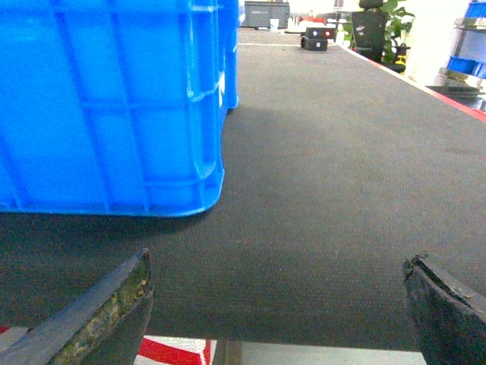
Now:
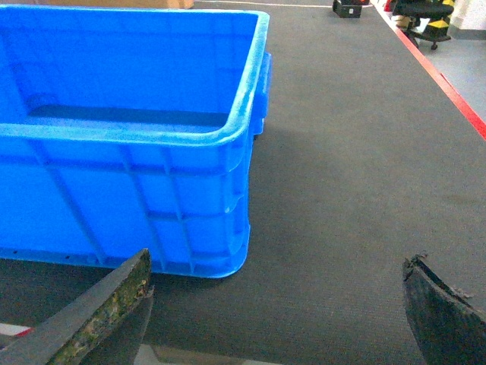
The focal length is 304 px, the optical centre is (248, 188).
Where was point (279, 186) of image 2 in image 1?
[259, 146]
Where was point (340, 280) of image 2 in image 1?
[341, 217]
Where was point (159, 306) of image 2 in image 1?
[100, 253]
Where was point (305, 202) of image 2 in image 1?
[289, 156]
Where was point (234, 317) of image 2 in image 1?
[205, 261]
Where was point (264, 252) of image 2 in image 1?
[244, 197]
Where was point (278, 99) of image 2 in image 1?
[253, 92]
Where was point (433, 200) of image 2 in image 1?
[431, 152]
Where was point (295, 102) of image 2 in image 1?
[270, 93]
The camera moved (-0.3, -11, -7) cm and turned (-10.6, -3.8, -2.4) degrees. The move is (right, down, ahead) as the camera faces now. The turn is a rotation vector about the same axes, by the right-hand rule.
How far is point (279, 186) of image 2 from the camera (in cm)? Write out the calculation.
Match in image 1: (259, 146)
Lens distortion: small
Without the rotation = (259, 146) rotated by (10.6, 3.8, 2.4) degrees = (283, 87)
Parallax in y = 87 - 186 = -99 px
Pixels from centre = 87 - 188 = -101 px
Depth = (focal length × move down - pixels from centre × move ahead) / parallax = (304 × (-11) - (-101) × (-7)) / (-99) = (-3344 - 707) / (-99) = -4051 / (-99) = 40.9 cm
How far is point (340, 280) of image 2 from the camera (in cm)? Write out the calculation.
Match in image 1: (341, 217)
Lens distortion: small
Without the rotation = (341, 217) rotated by (10.6, 3.8, 2.4) degrees = (363, 165)
Parallax in y = 165 - 280 = -115 px
Pixels from centre = 165 - 188 = -23 px
Depth = (focal length × move down - pixels from centre × move ahead) / parallax = (304 × (-11) - (-23) × (-7)) / (-115) = (-3344 - 161) / (-115) = -3505 / (-115) = 30.5 cm
